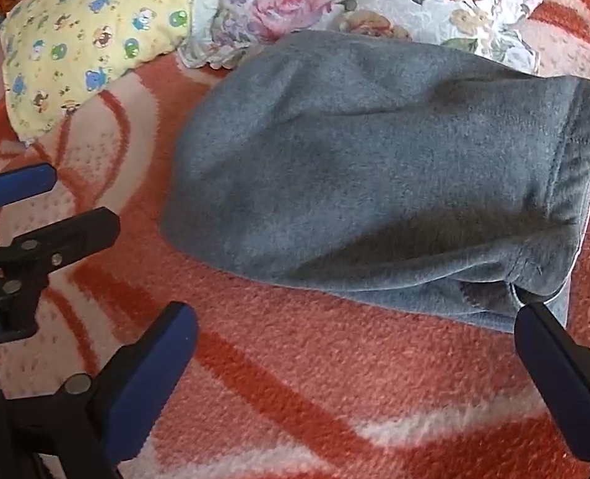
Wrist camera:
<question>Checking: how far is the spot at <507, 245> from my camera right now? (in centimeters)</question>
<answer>approx. 16.2 centimeters</answer>
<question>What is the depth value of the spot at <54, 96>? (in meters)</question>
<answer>approx. 0.432 meters</answer>
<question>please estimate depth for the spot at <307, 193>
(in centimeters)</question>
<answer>approx. 23.8 centimeters</answer>
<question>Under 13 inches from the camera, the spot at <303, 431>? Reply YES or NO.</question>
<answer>YES</answer>
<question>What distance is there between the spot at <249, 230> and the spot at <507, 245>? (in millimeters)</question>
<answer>approx. 154 millimeters</answer>
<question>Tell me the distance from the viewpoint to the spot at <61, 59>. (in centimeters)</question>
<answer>approx. 41.7 centimeters</answer>
